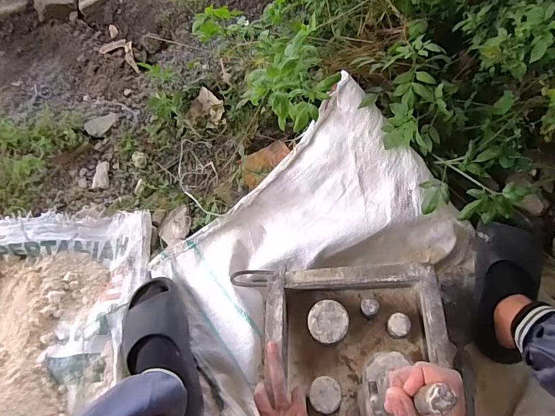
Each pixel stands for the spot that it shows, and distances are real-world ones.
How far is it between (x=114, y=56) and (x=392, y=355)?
39.28 inches

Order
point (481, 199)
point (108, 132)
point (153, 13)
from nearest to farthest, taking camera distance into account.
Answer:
point (481, 199) → point (108, 132) → point (153, 13)

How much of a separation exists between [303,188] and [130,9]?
81.8 cm

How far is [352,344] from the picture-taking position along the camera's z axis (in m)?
0.612

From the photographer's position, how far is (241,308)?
26.95 inches

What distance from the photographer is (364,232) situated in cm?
66.7

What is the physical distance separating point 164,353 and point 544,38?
750mm

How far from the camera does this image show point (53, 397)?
69.4cm

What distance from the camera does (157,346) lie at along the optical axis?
2.106 feet

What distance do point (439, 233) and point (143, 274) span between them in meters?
0.554

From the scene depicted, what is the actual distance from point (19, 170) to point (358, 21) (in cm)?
78.1

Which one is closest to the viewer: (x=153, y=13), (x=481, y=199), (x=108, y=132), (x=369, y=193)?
(x=481, y=199)

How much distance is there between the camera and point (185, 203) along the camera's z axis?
2.709 feet

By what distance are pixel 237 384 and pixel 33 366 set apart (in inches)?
13.56

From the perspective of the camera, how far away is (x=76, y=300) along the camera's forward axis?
782mm

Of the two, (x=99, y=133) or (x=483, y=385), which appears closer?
(x=483, y=385)

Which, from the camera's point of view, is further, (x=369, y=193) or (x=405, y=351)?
(x=369, y=193)

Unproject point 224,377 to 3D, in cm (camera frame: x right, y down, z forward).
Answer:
(-8.1, 26.7, 67.4)

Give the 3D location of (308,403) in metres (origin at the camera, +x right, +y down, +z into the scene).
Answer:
(0.044, 0.254, 0.553)

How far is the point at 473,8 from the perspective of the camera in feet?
2.264

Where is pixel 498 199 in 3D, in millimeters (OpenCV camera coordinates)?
(331, -14, 570)

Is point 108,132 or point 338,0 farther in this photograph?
point 108,132

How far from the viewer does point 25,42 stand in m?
1.143
